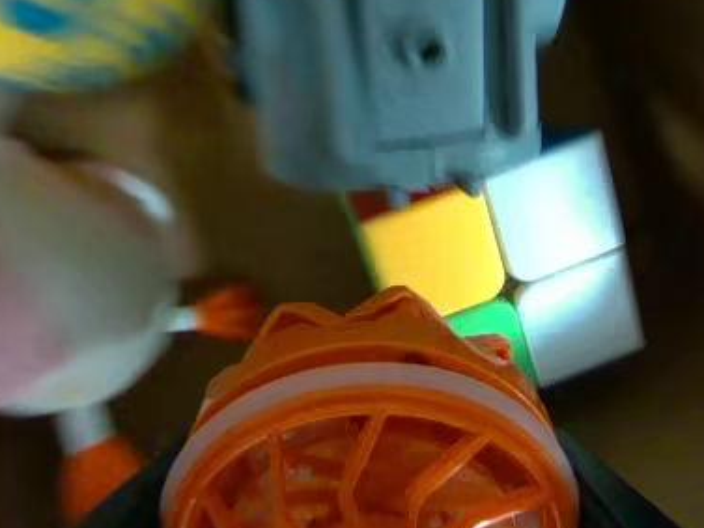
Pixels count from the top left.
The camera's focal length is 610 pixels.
1. From the camera, how far is the surface at [426, 60]?
1) 2.4 centimetres 2) 8.7 centimetres 3) 4.6 centimetres
2) 8.7 centimetres
2. Estimate the distance from the camera to the surface at [208, 245].
1) 11.0 centimetres 2) 15.7 centimetres
2) 15.7 centimetres
3. The surface at [467, 319] — depth?
1) 12.1 centimetres 2) 7.9 centimetres
1) 12.1 centimetres
4. What's the depth of the surface at [465, 77] in this frame?
1) 8.8 centimetres 2) 18.7 centimetres
1) 8.8 centimetres
5. Quick one: depth of the surface at [256, 525]?
1) 12.4 centimetres 2) 7.7 centimetres
2) 7.7 centimetres
6. How far does the camera sit from the surface at [635, 499]?
1) 13.2 centimetres 2) 6.9 centimetres 3) 3.6 centimetres
2) 6.9 centimetres
